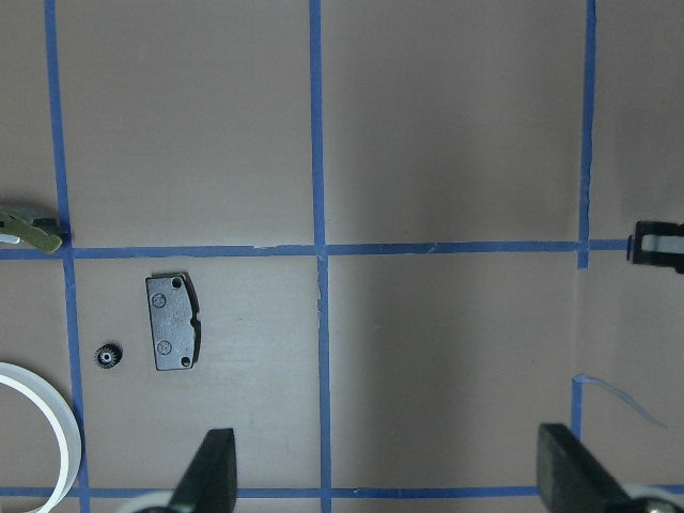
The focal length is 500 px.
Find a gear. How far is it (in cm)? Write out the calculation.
Pixel: (108, 355)
Edges: (97, 362), (120, 350)
Apparent size = sqrt((120 - 97)^2 + (362 - 350)^2) = 26 px
Physical size: about 2.4 cm
Depth = focal length * physical size / apparent size = 500 * 2.4 / 26 = 46.2 cm
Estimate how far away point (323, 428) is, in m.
0.479
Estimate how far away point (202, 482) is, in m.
0.115
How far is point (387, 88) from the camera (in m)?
0.446
